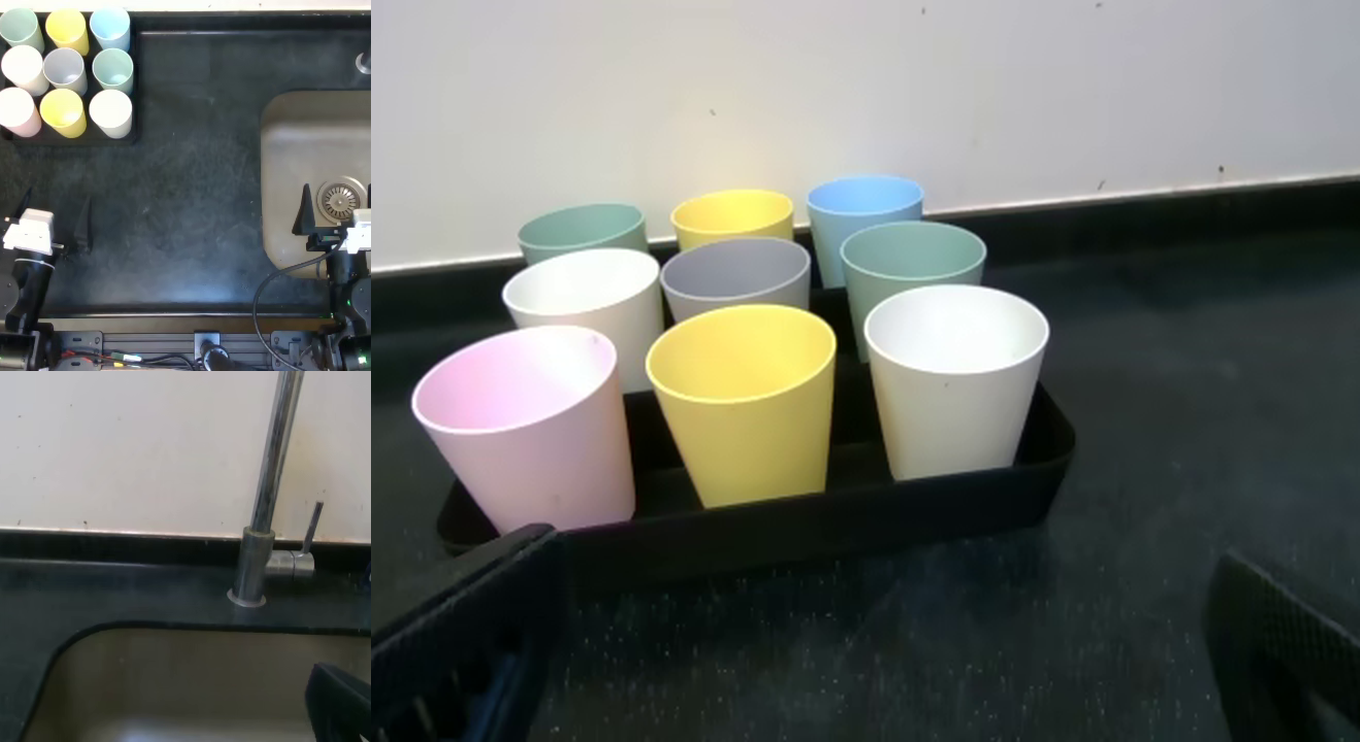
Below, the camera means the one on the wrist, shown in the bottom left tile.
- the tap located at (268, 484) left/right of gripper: Right
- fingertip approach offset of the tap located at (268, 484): 28.9 centimeters
